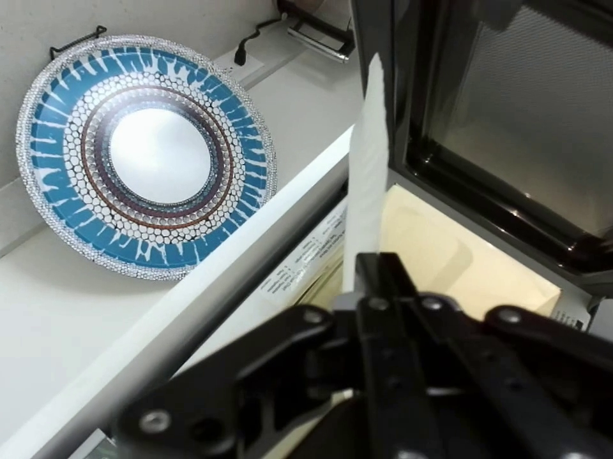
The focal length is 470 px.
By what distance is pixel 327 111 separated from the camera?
3.448ft

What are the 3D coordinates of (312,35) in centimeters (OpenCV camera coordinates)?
(1.3, -45.3, 109.3)

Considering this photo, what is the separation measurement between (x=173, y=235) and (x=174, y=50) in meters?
0.34

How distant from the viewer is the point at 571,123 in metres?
0.30

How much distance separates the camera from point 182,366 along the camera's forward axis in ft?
1.21

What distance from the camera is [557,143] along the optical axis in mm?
333

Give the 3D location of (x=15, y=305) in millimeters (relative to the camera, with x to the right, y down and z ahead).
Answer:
(-437, 114, 687)

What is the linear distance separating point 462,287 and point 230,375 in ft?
1.61

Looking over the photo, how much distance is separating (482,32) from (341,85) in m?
0.87

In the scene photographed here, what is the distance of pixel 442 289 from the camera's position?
22.53 inches

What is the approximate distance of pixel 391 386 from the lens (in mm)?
89

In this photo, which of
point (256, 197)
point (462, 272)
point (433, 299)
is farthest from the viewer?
point (256, 197)

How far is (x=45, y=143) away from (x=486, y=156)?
0.61 meters

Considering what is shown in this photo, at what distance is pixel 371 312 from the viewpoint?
124mm

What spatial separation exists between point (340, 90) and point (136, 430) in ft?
3.54

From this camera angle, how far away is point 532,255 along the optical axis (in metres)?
0.47

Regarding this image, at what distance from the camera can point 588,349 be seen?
0.354 feet

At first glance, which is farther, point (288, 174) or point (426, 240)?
point (288, 174)

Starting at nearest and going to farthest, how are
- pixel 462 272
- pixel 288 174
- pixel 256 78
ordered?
pixel 462 272 < pixel 288 174 < pixel 256 78

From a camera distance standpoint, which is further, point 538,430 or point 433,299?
point 433,299

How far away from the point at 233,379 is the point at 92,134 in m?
0.74

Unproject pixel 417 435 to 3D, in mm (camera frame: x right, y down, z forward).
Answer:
(18, 32, 74)

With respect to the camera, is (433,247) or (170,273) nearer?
(433,247)
